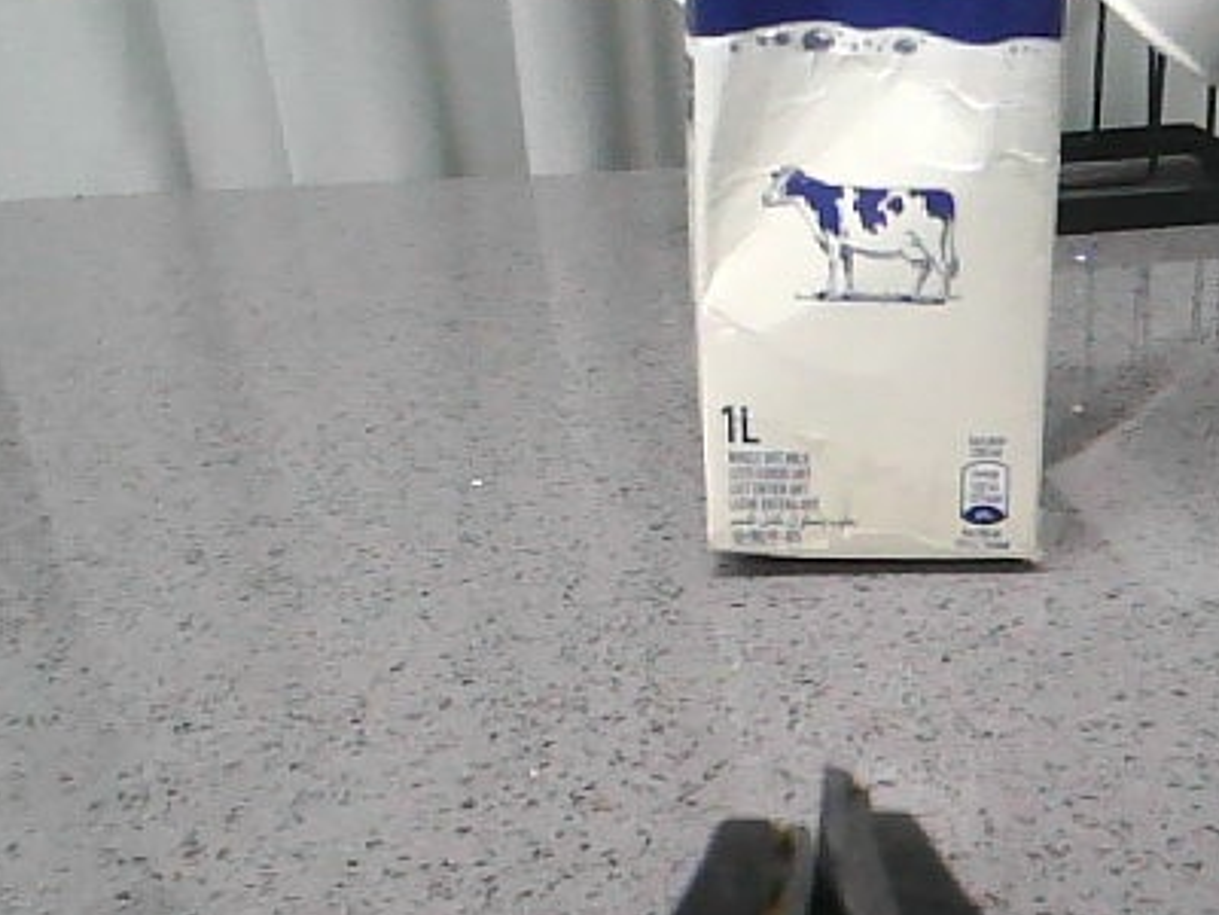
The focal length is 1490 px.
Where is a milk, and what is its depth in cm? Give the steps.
Pixel: (876, 44)
Endpoints: (693, 231), (1052, 231)
Apparent size = 1052 - 693 = 359 px
Actual size ≈ 7.2 cm
Depth = focal length · actual size / apparent size = 1490 · 7.2 / 359 = 29.9 cm
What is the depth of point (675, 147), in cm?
76.0
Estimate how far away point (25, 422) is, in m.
0.457
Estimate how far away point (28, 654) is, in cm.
32.1
